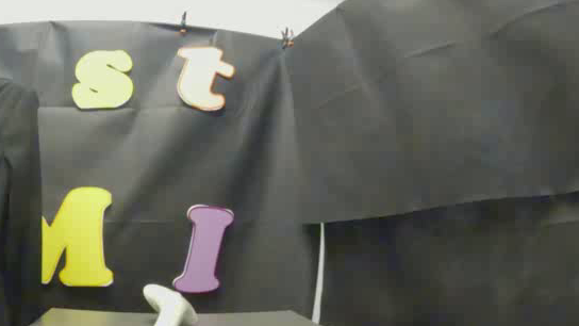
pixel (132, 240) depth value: 87.6 centimeters
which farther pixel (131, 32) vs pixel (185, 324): pixel (131, 32)
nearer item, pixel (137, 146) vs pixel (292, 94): pixel (137, 146)
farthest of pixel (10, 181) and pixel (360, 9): pixel (360, 9)
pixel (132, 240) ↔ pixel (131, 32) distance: 81.8 centimeters
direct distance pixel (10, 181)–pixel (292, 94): 96.8 centimeters
